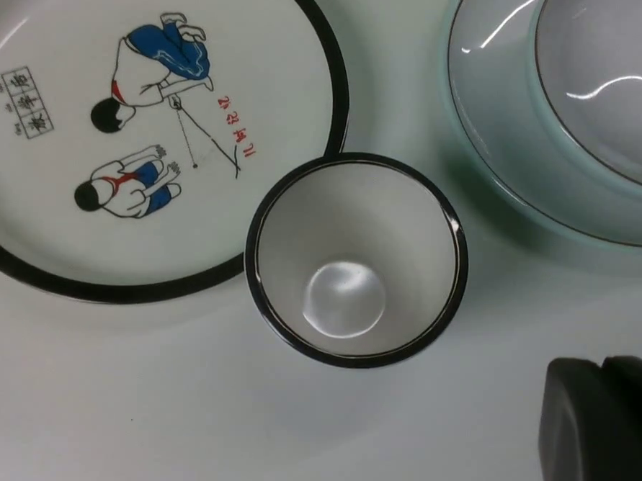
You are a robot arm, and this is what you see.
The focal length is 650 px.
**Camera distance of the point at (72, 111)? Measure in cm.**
30.9 centimeters

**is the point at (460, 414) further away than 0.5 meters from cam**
no

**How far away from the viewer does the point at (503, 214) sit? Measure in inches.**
12.1 inches

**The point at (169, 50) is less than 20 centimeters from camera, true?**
no

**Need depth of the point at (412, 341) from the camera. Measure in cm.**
21.3 centimeters

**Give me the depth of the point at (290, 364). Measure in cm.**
28.4 centimeters

